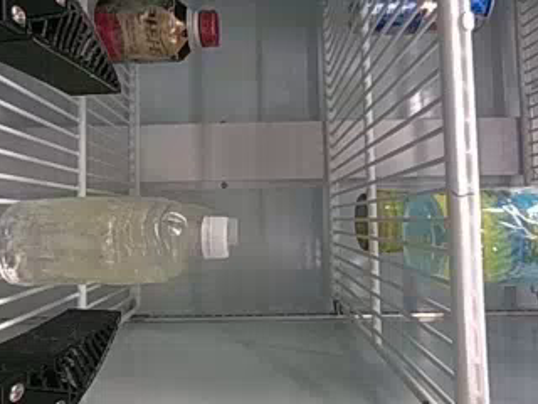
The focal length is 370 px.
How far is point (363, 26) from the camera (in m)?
0.351
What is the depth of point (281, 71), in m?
0.548
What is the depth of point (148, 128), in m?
0.528
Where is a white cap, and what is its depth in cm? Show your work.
Pixel: (221, 228)
Edges: (220, 217), (220, 258)
Size in the image = 258 - 217 = 41 px
Physical size ~ 2.8 cm
Distance = focal length * physical size / size in the image = 370 * 2.8 / 41 = 25.3 cm
